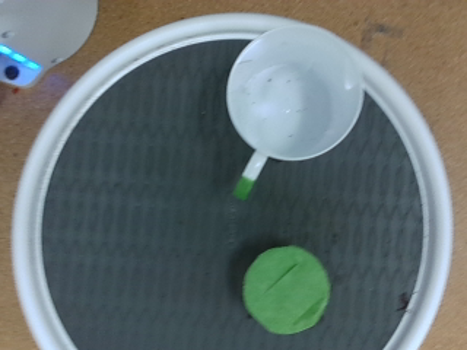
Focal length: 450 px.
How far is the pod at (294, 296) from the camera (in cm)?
26.6
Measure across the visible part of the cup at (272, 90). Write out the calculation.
True size ≈ 7.0 cm
Edges: (246, 45), (312, 157)
Apparent size = √((312 − 246)² + (157 − 45)²) = 130 px
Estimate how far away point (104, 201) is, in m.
0.320
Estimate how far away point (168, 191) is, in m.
0.321
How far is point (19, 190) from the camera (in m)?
0.313
